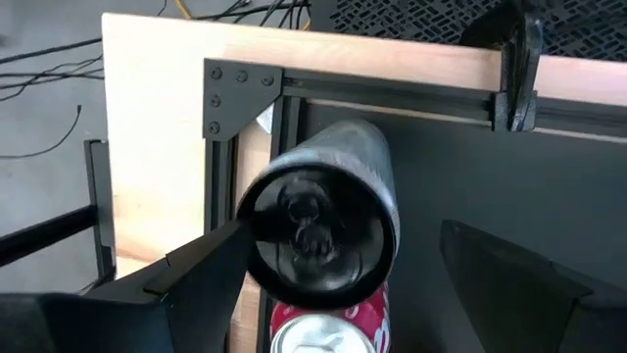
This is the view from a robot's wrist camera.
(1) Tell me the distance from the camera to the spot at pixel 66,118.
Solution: Approx. 123.3 cm.
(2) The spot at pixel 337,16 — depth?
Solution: Approx. 47.7 cm.
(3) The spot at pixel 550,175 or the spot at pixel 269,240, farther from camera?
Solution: The spot at pixel 550,175.
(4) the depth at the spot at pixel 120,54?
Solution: Approx. 26.3 cm.
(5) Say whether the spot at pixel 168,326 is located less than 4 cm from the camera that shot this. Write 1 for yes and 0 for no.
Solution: 0
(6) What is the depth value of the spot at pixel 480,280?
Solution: Approx. 8.3 cm.
